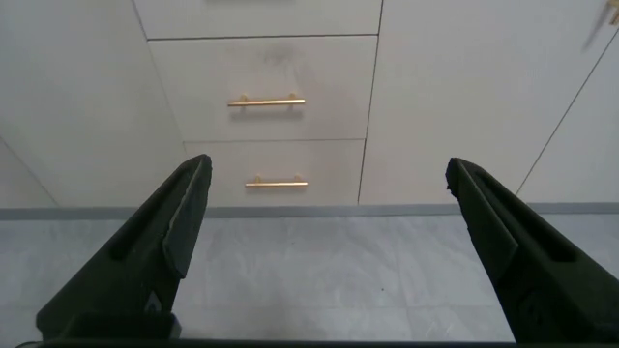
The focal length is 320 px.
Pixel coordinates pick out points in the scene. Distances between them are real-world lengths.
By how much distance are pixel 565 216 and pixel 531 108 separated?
0.48 metres

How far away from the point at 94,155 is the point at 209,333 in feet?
1.66

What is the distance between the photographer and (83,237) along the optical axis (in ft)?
3.18

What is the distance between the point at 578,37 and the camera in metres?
0.55

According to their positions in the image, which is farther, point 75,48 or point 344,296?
point 344,296

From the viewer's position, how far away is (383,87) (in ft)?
2.02

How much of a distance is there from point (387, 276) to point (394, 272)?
0.02 m

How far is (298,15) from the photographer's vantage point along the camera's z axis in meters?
0.52

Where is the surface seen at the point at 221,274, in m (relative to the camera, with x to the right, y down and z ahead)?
(-0.236, 0.273, 0.855)

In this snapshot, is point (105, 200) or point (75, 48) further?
point (105, 200)

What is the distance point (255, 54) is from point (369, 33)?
0.671 feet

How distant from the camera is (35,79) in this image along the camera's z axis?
601 mm

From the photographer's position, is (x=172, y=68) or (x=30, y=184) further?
(x=30, y=184)

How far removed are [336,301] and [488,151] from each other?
0.52 metres

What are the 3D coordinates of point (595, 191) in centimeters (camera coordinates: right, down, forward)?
(79.4, 5.0, 85.9)

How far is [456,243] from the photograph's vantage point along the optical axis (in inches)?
34.50

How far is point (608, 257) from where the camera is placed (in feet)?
2.77

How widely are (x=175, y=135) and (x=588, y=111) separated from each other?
894 millimetres

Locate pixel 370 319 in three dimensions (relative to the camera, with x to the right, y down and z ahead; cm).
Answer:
(15.1, 34.9, 75.0)

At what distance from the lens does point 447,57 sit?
1.884 ft

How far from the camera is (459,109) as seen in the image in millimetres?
656
